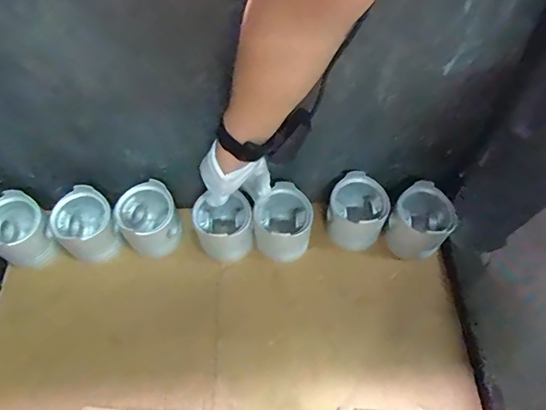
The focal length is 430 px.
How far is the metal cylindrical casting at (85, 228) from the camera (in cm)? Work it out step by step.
Opposite edges: (60, 198), (114, 256)
Physical span ≈ 11.8 cm
Span in the image = √((114 - 60)² + (256 - 198)²) = 79 px
Depth = focal length × physical span / span in the image = 430 × 11.8 / 79 = 64.2 cm
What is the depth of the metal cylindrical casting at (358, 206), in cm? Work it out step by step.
Opposite edges: (358, 170), (358, 251)
Physical span ≈ 12.2 cm
Span in the image = 251 - 170 = 81 px
Depth = focal length × physical span / span in the image = 430 × 12.2 / 81 = 64.8 cm
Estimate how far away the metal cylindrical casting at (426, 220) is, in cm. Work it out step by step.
Opposite edges: (391, 252), (446, 196)
Physical span ≈ 11.6 cm
Span in the image = √((446 - 391)² + (252 - 196)²) = 78 px
Depth = focal length × physical span / span in the image = 430 × 11.6 / 78 = 63.9 cm
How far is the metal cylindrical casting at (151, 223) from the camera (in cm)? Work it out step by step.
Opposite edges: (132, 186), (164, 256)
Physical span ≈ 11.7 cm
Span in the image = √((164 - 132)² + (256 - 186)²) = 77 px
Depth = focal length × physical span / span in the image = 430 × 11.7 / 77 = 65.3 cm
